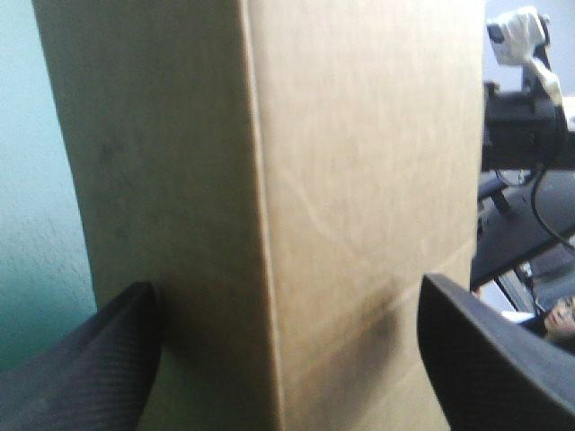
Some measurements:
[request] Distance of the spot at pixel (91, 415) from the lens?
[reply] 8.2 centimeters
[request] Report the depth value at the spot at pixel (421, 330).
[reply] 11.6 centimeters
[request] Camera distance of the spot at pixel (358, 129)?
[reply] 10.8 centimeters
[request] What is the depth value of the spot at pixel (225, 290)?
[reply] 9.8 centimeters
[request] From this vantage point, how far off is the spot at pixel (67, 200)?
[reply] 38.3 centimeters
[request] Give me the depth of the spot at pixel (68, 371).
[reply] 7.6 centimeters
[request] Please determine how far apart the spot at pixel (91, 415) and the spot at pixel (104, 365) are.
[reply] 0.9 centimeters
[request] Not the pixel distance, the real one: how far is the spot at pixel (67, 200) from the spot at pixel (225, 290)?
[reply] 33.3 centimeters
